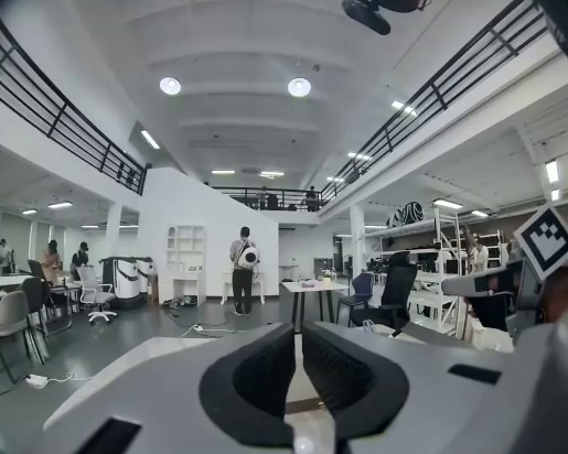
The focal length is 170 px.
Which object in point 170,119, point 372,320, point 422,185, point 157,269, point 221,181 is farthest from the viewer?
point 221,181

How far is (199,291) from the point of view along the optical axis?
3380 mm

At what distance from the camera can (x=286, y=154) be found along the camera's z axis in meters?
6.889

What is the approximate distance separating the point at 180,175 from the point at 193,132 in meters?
2.673

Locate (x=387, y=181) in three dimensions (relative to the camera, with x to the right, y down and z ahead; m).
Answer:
(1.785, -0.818, 2.548)

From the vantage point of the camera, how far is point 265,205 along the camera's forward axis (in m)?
5.988

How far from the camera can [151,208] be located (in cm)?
381.5

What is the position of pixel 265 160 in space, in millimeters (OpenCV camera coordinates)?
(-856, -3011, 7244)

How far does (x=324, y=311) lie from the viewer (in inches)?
118.48

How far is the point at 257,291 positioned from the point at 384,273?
2867 millimetres

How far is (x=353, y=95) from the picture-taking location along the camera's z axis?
152.02 inches

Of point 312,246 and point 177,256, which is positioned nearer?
point 177,256

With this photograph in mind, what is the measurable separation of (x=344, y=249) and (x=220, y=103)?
6889mm

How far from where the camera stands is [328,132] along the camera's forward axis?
5.442 metres

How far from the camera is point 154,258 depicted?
360.2 cm

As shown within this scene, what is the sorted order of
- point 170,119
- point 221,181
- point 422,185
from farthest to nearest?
point 221,181 > point 170,119 > point 422,185

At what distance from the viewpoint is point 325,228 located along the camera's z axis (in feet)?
20.650

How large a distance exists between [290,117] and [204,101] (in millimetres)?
2793

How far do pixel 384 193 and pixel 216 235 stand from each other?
153.71 inches

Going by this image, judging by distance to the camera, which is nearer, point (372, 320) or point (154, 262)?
point (372, 320)

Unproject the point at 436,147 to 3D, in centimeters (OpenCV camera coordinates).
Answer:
(196.4, -108.7, 158.2)

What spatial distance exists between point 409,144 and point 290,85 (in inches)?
110.62

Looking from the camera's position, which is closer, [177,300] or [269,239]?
[177,300]
